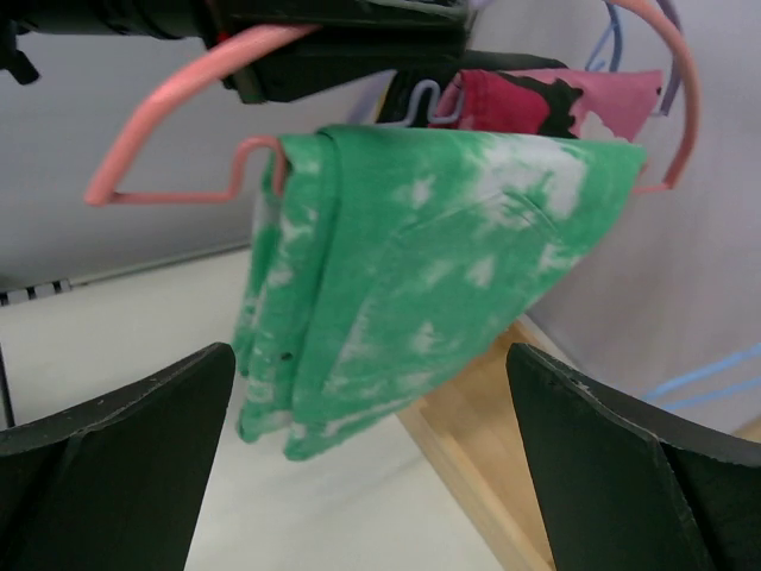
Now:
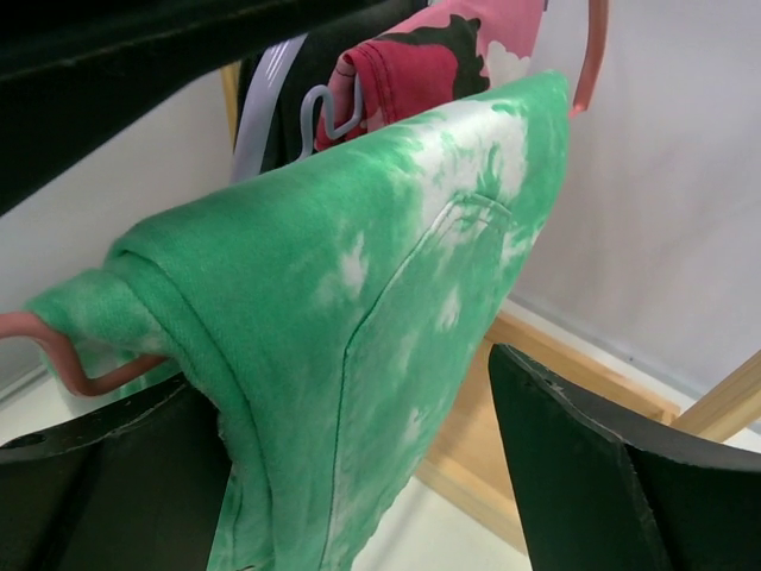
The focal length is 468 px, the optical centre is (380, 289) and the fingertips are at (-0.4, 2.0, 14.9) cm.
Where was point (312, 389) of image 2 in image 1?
[369, 240]
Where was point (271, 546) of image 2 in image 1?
[309, 323]
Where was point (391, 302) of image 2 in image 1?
[436, 228]
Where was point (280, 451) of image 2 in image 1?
[336, 254]
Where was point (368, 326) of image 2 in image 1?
[415, 230]
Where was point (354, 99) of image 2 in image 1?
[457, 104]
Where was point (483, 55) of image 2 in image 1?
[577, 117]
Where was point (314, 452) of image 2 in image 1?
[354, 278]
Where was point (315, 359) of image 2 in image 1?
[378, 225]
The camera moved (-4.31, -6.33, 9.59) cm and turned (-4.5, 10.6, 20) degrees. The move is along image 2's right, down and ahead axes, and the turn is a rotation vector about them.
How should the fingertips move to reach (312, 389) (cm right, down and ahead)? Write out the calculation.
In image 1: (369, 240)
Lens distortion: small
With the camera's turn undone = (369, 240) rotated by (4.5, -10.6, -20) degrees = (259, 224)
Shift in y = 224 - 389 = -165 px
Pixels from centre = 224 - 289 = -65 px
Depth = (focal length * move down - pixels from centre * move ahead) / shift = (468 * (-6.33) - (-65) * 9.59) / (-165) = (-2962.44 - (-623.35)) / (-165) = -2339.09 / (-165) = 14.2 cm
Right of the camera = (x - centre x) * depth / focal length = (312 - 380) * 14.2 / 468 = -2.1 cm
Down from the camera = (y - centre y) * depth / focal length = (389 - 289) * 14.2 / 468 = 3.0 cm
Offset = (right, down, depth) - fingertips = (-2.1, 3.0, 14.2) - (-0.4, 2.0, 14.9) = (-1.7, 1.0, -0.7) cm
Would the fingertips close on that exact spot? yes
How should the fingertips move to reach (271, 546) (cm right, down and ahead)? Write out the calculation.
In image 1: (309, 323)
Lens distortion: small
With the camera's turn undone = (309, 323) rotated by (4.5, -10.6, -20) degrees = (230, 326)
Shift in y = 326 - 546 = -220 px
Pixels from centre = 326 - 289 = 37 px
Depth = (focal length * move down - pixels from centre * move ahead) / shift = (468 * (-6.33) - 37 * 9.59) / (-220) = (-2962.44 - 354.83) / (-220) = -3317.27 / (-220) = 15.1 cm
Right of the camera = (x - centre x) * depth / focal length = (271 - 380) * 15.1 / 468 = -3.5 cm
Down from the camera = (y - centre y) * depth / focal length = (546 - 289) * 15.1 / 468 = 8.3 cm
Offset = (right, down, depth) - fingertips = (-3.5, 8.3, 15.1) - (-0.4, 2.0, 14.9) = (-3.1, 6.3, 0.2) cm
Would the fingertips close on that exact spot? no
